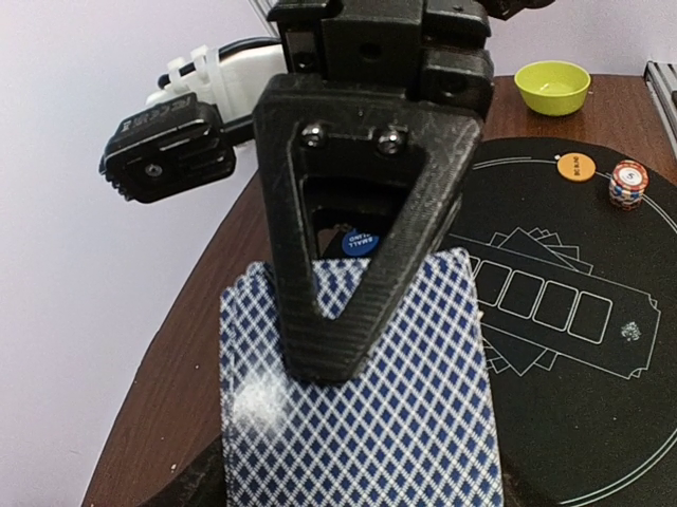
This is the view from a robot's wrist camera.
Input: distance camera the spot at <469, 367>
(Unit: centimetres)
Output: 7.1cm
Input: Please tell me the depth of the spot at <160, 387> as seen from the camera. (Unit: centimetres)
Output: 44.1cm
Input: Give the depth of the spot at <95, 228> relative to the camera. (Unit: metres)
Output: 0.430m
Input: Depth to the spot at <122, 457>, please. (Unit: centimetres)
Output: 39.2cm
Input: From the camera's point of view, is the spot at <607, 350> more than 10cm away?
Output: yes
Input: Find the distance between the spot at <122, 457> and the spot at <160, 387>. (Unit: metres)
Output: 0.130m
